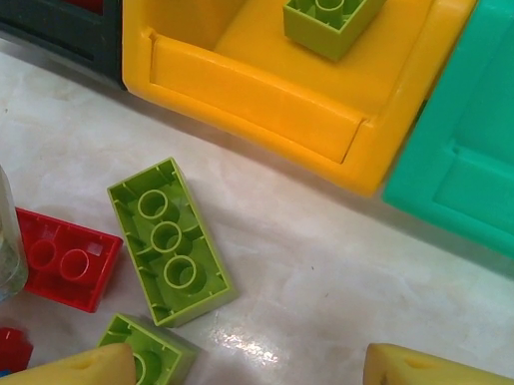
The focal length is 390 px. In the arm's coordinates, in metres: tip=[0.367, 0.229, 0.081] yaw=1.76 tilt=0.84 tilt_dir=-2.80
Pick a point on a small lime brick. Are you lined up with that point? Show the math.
Small lime brick: pixel (153, 366)
Going straight down, the gripper lands at: (277, 365)
Error right in the image ≈ -0.045 m
Error up in the image ≈ -0.001 m
Image right, in the arm's axes = (cos(yaw), sin(yaw)) = (cos(1.76), sin(1.76)) = (-0.188, 0.982)
Image up, in the arm's axes = (-sin(yaw), cos(yaw)) = (-0.982, -0.188)
Move = error right × image right + error up × image up = -0.045 × (-0.188, 0.982) + (-0.001) × (-0.982, -0.188) = (0.009, -0.044) m
Target = tip + move = (0.367, 0.229) + (0.009, -0.044) = (0.376, 0.185) m
Length of the move = √(0.009² + (-0.044)²) = 0.045 m
Lined up (within 0.02 m)? 0.045 ≥ 0.02, so no
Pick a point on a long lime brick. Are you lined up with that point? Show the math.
Long lime brick: pixel (168, 241)
Going straight down, the gripper lands at: (277, 365)
Error right in the image ≈ -0.045 m
Error up in the image ≈ 0.049 m
Image right, in the arm's axes = (cos(yaw), sin(yaw)) = (cos(1.76), sin(1.76)) = (-0.188, 0.982)
Image up, in the arm's axes = (-sin(yaw), cos(yaw)) = (-0.982, -0.188)
Move = error right × image right + error up × image up = -0.045 × (-0.188, 0.982) + 0.049 × (-0.982, -0.188) = (-0.040, -0.053) m
Target = tip + move = (0.367, 0.229) + (-0.040, -0.053) = (0.327, 0.176) m
Length of the move = √((-0.040)² + (-0.053)²) = 0.066 m
Lined up (within 0.02 m)? 0.066 ≥ 0.02, so no
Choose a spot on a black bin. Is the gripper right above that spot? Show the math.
Black bin: pixel (38, 22)
Going straight down, the gripper lands at: (277, 365)
Error right in the image ≈ -0.107 m
Error up in the image ≈ 0.154 m
Image right, in the arm's axes = (cos(yaw), sin(yaw)) = (cos(1.76), sin(1.76)) = (-0.188, 0.982)
Image up, in the arm's axes = (-sin(yaw), cos(yaw)) = (-0.982, -0.188)
Move = error right × image right + error up × image up = -0.107 × (-0.188, 0.982) + 0.154 × (-0.982, -0.188) = (-0.131, -0.134) m
Target = tip + move = (0.367, 0.229) + (-0.131, -0.134) = (0.236, 0.095) m
Length of the move = √((-0.131)² + (-0.134)²) = 0.187 m
Lined up (within 0.02 m)? 0.187 ≥ 0.02, so no
